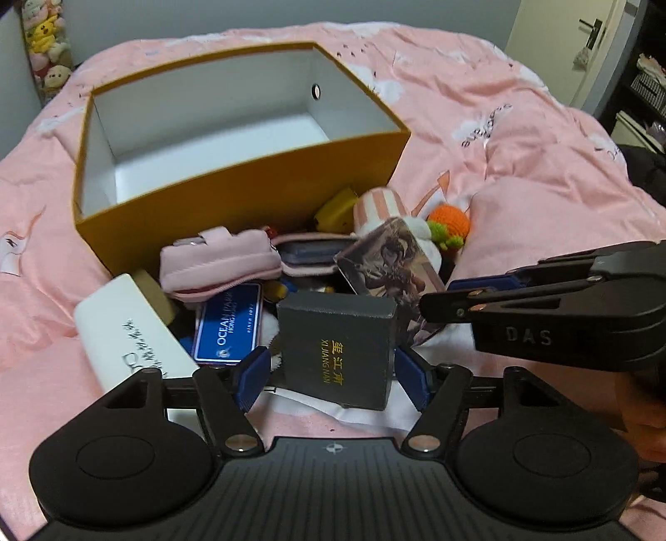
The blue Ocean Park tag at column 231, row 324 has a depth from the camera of 17.9 cm.
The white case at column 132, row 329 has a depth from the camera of 15.9 cm.
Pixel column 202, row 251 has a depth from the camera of 16.9 cm.
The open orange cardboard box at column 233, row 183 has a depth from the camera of 21.9 cm.
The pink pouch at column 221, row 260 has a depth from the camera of 17.3 cm.
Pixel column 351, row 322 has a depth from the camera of 18.2 cm.
